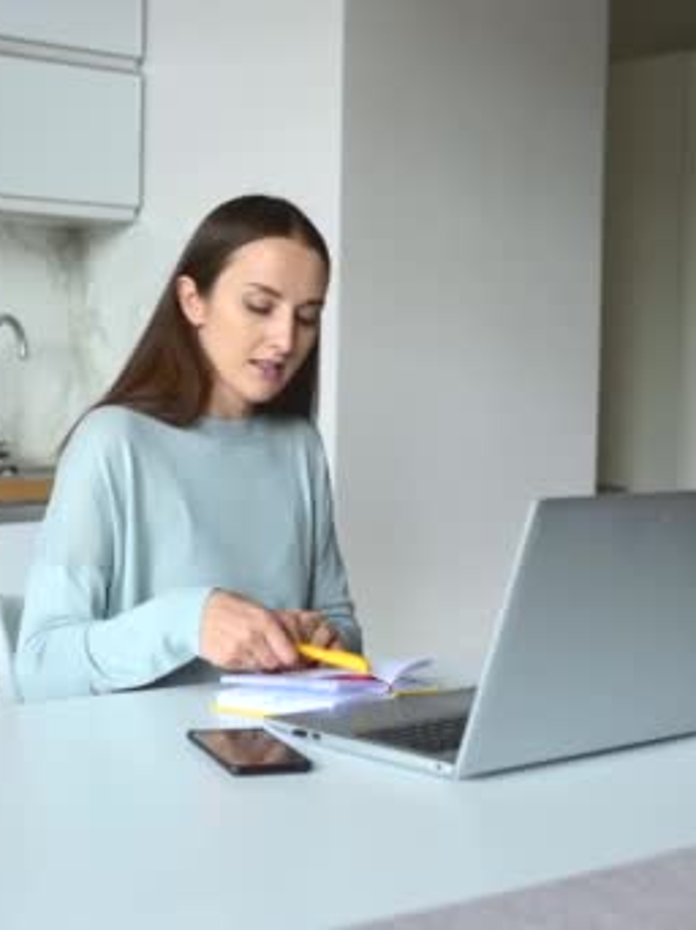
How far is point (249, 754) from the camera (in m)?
1.385
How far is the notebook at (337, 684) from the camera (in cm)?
161.6
